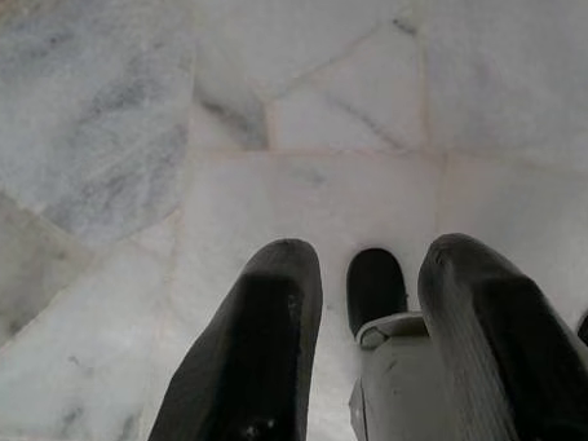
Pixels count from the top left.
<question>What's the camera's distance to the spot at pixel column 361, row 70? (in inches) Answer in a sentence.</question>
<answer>The spot at pixel column 361, row 70 has a depth from the camera of 26.4 in.</answer>
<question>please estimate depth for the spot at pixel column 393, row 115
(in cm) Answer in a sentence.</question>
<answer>In this image, the depth of the spot at pixel column 393, row 115 is roughly 66.3 cm.</answer>
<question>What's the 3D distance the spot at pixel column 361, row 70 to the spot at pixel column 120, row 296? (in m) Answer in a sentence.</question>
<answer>Measured in 3D, the distance from the spot at pixel column 361, row 70 to the spot at pixel column 120, row 296 is 0.428 m.</answer>
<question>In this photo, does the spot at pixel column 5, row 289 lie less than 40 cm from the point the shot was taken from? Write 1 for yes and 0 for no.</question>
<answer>0</answer>
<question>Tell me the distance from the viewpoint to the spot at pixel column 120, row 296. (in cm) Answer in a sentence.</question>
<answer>The spot at pixel column 120, row 296 appears at a camera distance of 70.5 cm.</answer>
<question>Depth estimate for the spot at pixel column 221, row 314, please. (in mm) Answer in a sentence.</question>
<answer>The z-distance from the camera to the spot at pixel column 221, row 314 is 87 mm.</answer>
